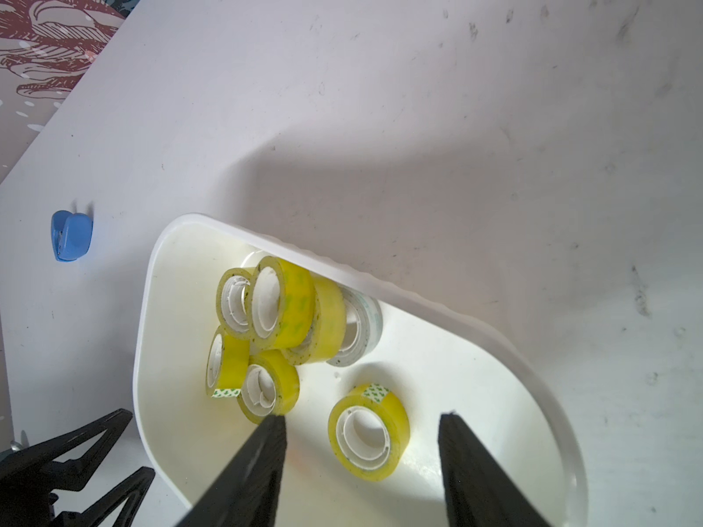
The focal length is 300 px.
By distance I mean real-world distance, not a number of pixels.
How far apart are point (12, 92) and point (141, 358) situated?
0.508 m

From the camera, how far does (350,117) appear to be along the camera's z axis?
198 millimetres

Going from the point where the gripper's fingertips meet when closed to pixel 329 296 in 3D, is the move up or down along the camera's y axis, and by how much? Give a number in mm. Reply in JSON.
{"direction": "up", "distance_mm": 33}

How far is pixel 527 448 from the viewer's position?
0.152 meters

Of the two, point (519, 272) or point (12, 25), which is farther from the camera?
point (12, 25)

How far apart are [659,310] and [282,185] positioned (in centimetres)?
22.7

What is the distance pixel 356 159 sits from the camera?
0.197 meters

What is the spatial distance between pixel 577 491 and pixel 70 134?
591 millimetres

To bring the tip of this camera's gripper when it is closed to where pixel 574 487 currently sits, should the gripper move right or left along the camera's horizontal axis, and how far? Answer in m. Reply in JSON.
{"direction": "right", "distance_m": 0.066}

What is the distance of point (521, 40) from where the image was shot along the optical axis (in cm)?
14.9

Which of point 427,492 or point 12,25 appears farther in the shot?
point 12,25

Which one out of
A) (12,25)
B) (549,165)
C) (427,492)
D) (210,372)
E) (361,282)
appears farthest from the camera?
(12,25)

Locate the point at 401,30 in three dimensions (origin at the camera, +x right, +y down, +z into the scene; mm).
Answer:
(31, -133, 179)

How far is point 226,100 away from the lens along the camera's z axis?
0.841ft

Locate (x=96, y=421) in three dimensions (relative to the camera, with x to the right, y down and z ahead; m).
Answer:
(-0.228, 0.132, 0.272)

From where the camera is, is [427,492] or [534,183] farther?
[427,492]

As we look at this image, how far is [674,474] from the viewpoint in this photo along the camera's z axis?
0.415 ft

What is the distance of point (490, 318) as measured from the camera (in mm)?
160

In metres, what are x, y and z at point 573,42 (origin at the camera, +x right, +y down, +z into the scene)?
(0.107, -0.099, 0.138)

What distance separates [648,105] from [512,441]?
0.162 metres

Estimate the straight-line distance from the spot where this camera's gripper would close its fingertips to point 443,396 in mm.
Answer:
96

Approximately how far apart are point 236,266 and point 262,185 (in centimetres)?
6.5

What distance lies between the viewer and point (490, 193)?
0.519ft

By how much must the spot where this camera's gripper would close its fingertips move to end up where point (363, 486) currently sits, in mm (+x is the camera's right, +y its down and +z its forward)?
(5, 92, 107)

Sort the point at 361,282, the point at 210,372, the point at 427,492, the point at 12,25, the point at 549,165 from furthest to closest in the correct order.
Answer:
the point at 12,25
the point at 210,372
the point at 427,492
the point at 549,165
the point at 361,282

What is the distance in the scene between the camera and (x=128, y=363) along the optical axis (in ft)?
1.141

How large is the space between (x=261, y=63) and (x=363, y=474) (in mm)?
285
